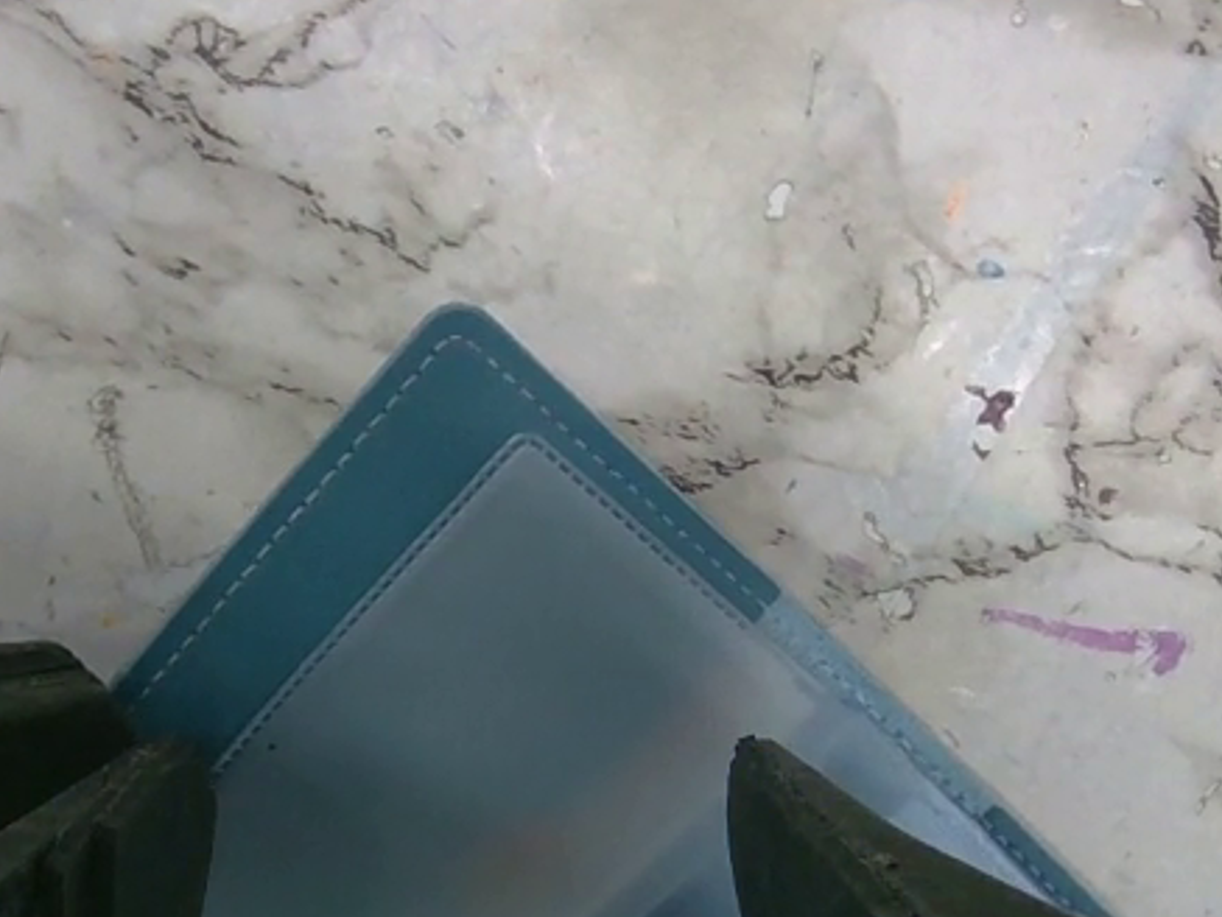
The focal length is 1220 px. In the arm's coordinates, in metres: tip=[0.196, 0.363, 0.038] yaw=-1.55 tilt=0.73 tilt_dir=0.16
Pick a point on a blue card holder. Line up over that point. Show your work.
Blue card holder: at (471, 661)
Spot straight below the gripper: (473, 753)
Offset right in the image ≈ 0.000 m
Offset up in the image ≈ 0.012 m
Image right, in the arm's axes = (cos(yaw), sin(yaw)) = (cos(-1.55), sin(-1.55)) = (0.021, -1.000)
Image up, in the arm's axes = (-sin(yaw), cos(yaw)) = (1.000, 0.021)
Move = offset right × image right + offset up × image up = 0.000 × (0.021, -1.000) + 0.012 × (1.000, 0.021) = (0.012, 0.000) m
Goal = tip + move = (0.196, 0.363) + (0.012, 0.000) = (0.208, 0.363) m
Distance to move = √(0.012² + 0.000²) = 0.012 m
Lined up already (within 0.02 m)? 0.012 < 0.02, so yes
